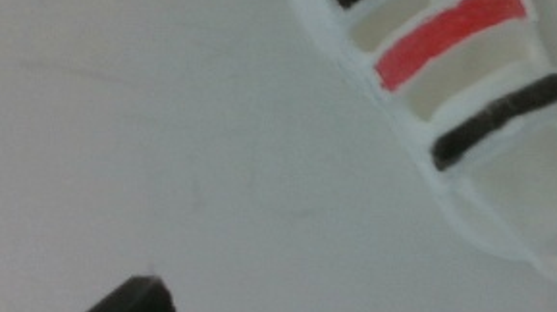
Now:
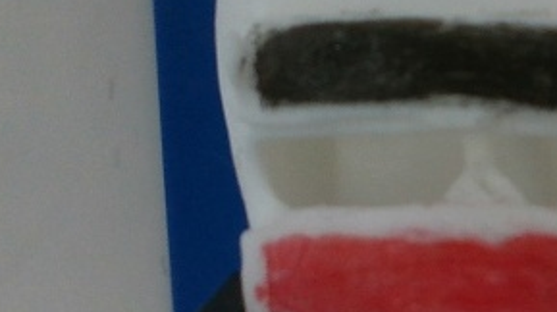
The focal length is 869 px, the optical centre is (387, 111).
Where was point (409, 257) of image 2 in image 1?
moved
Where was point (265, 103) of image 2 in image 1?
moved
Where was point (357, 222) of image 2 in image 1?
moved
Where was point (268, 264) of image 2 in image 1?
moved
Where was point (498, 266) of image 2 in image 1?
moved
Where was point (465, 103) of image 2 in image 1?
moved
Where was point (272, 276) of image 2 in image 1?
moved
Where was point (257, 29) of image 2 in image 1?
moved
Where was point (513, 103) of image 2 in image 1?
moved
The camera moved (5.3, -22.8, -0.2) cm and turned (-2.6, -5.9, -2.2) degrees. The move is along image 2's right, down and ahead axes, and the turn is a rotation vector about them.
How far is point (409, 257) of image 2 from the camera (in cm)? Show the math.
In image 1: it moved, so can't triangulate
Depth ~ 8.5 cm
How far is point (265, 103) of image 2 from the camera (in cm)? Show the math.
In image 1: it moved, so can't triangulate
Depth ~ 8.7 cm
